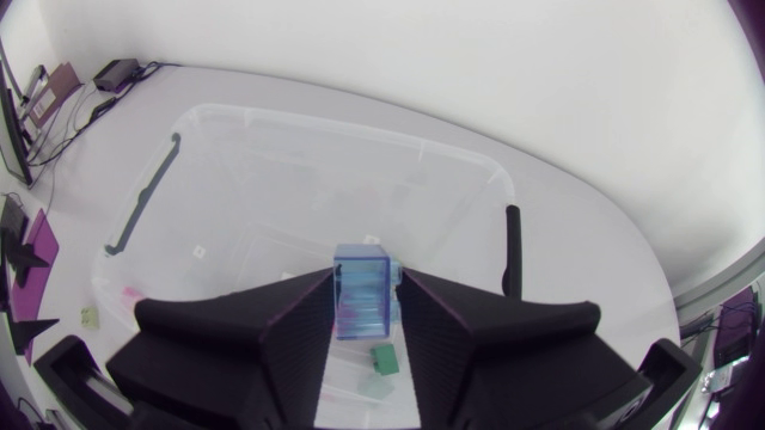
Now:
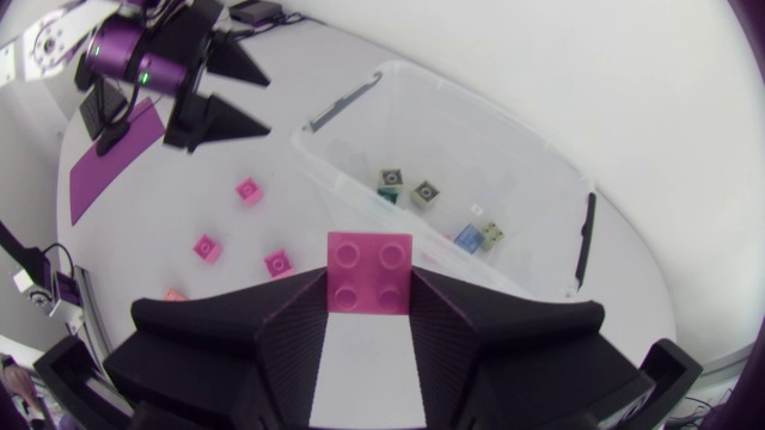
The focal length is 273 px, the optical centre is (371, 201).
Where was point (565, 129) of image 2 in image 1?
[463, 95]
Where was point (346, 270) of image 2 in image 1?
moved
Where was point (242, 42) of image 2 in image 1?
[101, 119]
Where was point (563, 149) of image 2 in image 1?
[467, 119]
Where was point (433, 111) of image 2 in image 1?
[259, 154]
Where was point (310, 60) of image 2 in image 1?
[164, 115]
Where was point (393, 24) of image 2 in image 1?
[239, 42]
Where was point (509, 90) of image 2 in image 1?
[382, 72]
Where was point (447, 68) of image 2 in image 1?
[307, 71]
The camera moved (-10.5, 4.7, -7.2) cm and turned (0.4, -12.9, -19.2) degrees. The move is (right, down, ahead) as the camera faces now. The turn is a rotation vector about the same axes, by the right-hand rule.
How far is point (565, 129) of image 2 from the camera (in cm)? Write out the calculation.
Match in image 1: (463, 95)
Lens distortion: too large to triangulate
Depth by eye ≈ 44.6 cm
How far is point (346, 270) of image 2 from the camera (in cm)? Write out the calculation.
Match in image 1: it moved, so can't triangulate
Depth by eye ≈ 9.8 cm
